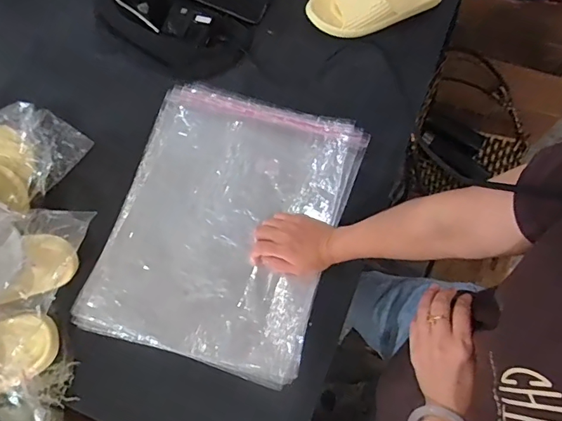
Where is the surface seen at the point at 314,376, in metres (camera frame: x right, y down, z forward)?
(0.100, 0.488, 1.336)

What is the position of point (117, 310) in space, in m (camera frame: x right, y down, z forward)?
(-0.219, 0.134, 0.609)

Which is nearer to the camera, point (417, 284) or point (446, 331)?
point (446, 331)

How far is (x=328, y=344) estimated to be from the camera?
54.16 inches

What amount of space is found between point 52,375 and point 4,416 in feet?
0.227

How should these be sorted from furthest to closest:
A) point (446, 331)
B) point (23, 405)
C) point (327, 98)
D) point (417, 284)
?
point (327, 98)
point (417, 284)
point (23, 405)
point (446, 331)

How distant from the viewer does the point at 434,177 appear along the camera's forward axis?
1.298 meters

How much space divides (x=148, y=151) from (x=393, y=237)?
40.3 centimetres

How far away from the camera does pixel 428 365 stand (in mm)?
460

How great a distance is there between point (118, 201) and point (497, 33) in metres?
1.292

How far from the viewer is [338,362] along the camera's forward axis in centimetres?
135.9

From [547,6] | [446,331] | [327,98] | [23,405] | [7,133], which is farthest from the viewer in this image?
[547,6]

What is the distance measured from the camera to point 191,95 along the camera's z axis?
731 millimetres

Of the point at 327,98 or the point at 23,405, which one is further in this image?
the point at 327,98

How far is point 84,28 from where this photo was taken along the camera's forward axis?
2.607ft

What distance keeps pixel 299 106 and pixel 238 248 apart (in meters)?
0.289

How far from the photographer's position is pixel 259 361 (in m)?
0.596

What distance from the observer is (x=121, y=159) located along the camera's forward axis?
29.79 inches

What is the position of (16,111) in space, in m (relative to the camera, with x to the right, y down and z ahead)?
(-0.382, -0.142, 0.656)

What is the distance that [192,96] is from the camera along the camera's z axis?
2.394 feet

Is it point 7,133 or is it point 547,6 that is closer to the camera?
point 7,133

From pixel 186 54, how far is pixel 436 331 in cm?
59.5

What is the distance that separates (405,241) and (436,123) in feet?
2.968
